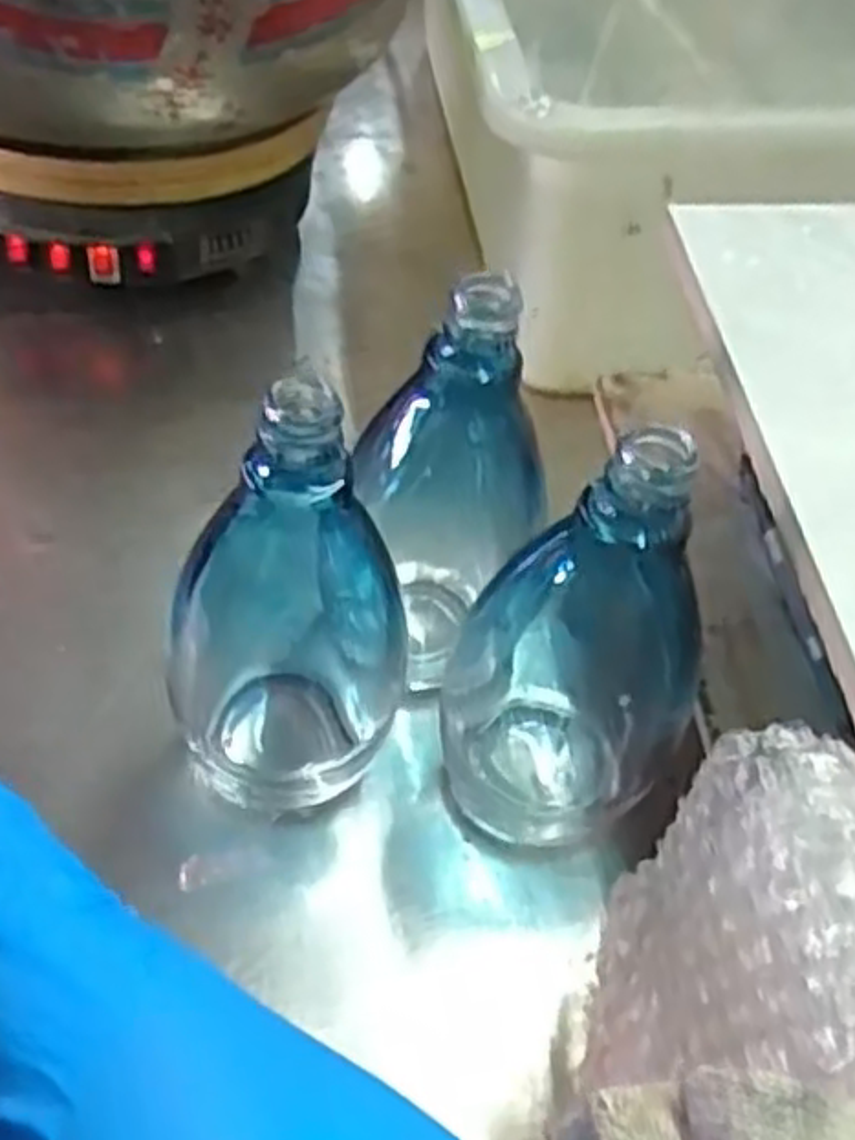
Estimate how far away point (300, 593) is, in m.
0.308
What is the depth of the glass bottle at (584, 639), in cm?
34.2
